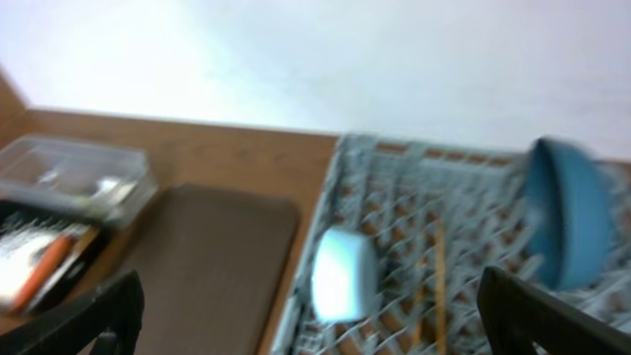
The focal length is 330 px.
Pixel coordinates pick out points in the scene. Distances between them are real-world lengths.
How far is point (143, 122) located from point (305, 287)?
693 millimetres

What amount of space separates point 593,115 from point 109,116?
1171mm

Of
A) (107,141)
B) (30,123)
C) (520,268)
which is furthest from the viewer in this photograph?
(30,123)

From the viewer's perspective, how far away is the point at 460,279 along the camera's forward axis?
51.9cm

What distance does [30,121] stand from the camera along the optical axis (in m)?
0.915

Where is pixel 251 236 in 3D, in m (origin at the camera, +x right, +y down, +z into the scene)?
(-0.120, 0.110, 0.609)

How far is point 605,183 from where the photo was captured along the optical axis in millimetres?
353

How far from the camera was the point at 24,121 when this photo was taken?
0.917m

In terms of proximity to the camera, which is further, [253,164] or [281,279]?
[253,164]

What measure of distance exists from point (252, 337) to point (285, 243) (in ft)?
0.552

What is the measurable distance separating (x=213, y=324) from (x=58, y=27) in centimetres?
77.4

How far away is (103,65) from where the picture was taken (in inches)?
31.63

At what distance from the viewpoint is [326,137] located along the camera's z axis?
80.8 cm

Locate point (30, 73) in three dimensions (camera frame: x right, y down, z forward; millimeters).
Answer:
(-779, -284, 875)

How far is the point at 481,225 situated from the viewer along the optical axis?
59.0 centimetres

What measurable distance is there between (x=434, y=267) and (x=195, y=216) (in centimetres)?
45.7

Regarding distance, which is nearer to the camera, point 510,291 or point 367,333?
point 510,291

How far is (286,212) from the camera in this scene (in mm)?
643

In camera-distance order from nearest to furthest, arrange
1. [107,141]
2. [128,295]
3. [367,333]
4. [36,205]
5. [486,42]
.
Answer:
[128,295]
[367,333]
[486,42]
[36,205]
[107,141]

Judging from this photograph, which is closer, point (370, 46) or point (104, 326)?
point (104, 326)

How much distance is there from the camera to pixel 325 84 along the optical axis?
0.716 metres

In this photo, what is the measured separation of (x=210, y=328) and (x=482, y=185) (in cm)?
54.6

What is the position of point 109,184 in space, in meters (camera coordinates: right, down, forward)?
(-0.445, 0.014, 0.696)
